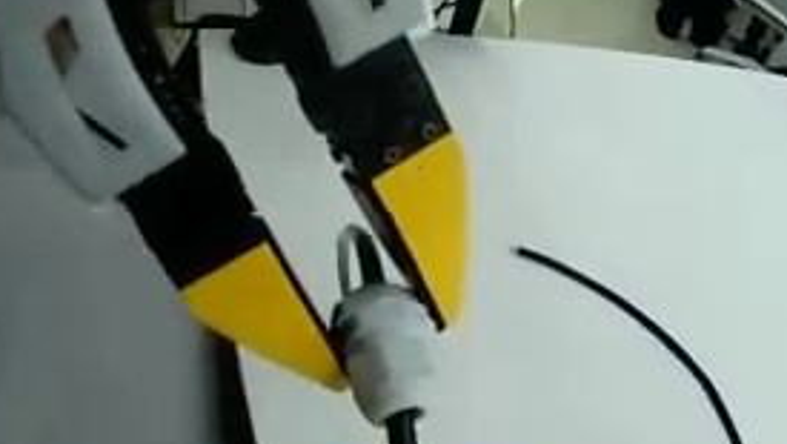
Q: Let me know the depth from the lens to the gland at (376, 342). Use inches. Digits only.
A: 4.8
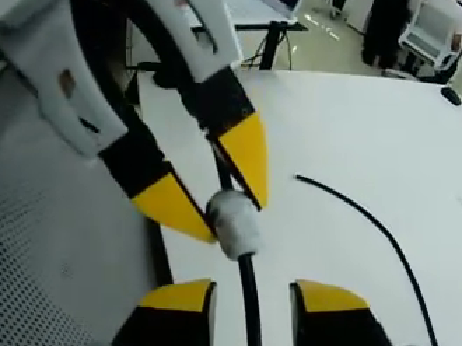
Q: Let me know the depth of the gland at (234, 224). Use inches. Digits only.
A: 4.9
